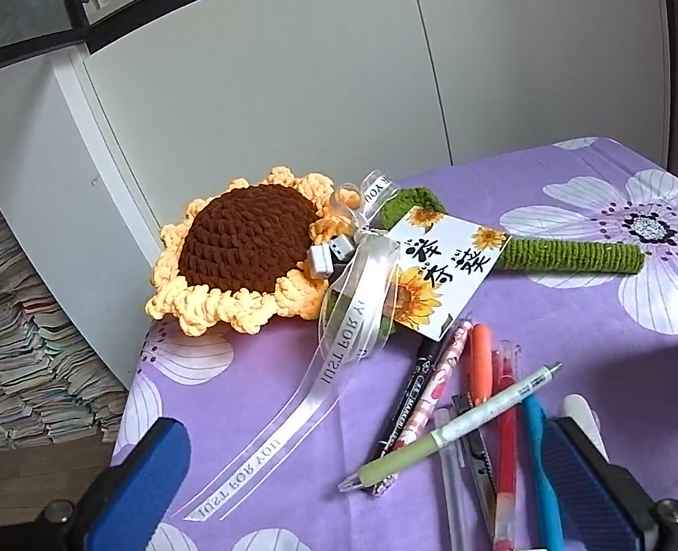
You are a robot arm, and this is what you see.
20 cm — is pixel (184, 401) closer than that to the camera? no
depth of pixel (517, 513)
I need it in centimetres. approx. 16.8 cm
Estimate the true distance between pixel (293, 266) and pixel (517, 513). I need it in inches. approx. 9.5 in
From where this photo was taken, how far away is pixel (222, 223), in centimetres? approx. 33.4 cm
